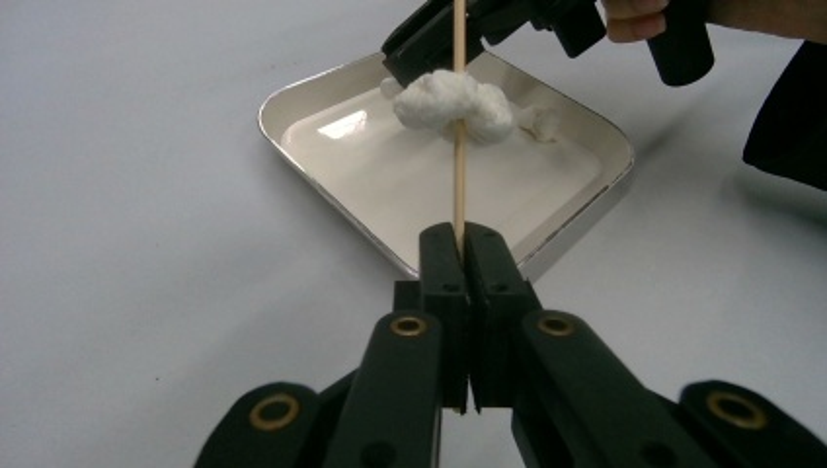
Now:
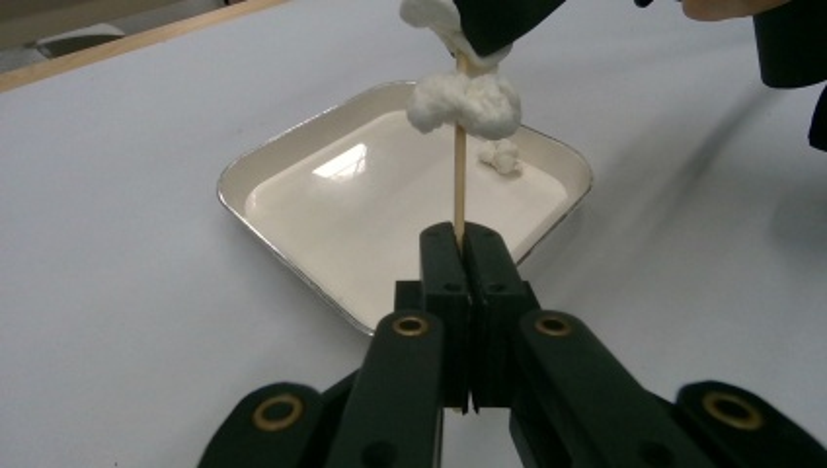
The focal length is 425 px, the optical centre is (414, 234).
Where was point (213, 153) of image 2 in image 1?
[247, 85]
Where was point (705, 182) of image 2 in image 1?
[734, 174]
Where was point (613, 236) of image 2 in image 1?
[645, 215]
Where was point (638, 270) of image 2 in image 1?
[668, 248]
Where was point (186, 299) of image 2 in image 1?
[223, 226]
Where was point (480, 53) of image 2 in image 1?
moved
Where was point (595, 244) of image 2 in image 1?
[628, 220]
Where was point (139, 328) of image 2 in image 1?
[176, 249]
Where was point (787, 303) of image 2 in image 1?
[804, 294]
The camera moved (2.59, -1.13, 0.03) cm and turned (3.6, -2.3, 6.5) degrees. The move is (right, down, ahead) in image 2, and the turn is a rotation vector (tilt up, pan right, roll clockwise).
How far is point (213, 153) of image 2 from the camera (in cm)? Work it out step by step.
Same point in image 1: (247, 85)
Lens distortion: small
Corrected for the turn = (247, 85) rotated by (-3.6, 2.3, -6.5) degrees = (256, 134)
Shift in x = 256 - 213 = 43 px
Pixels from centre = 256 - 414 = -158 px
Depth = (focal length × move right - pixels from centre × move ahead) / shift = (425 × 2.59 - (-158) × 0.03) / 43 = (1100.75 - (-4.74)) / 43 = 1105.49 / 43 = 25.7 cm
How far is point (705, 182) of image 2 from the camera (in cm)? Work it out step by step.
Same point in image 1: (734, 174)
Lens distortion: small
Corrected for the turn = (734, 174) rotated by (-3.6, 2.3, -6.5) degrees = (751, 162)
Shift in x = 751 - 705 = 46 px
Pixels from centre = 751 - 414 = 337 px
Depth = (focal length × move right - pixels from centre × move ahead) / shift = (425 × 2.59 - 337 × 0.03) / 46 = (1100.75 - 10.11) / 46 = 1090.64 / 46 = 23.7 cm
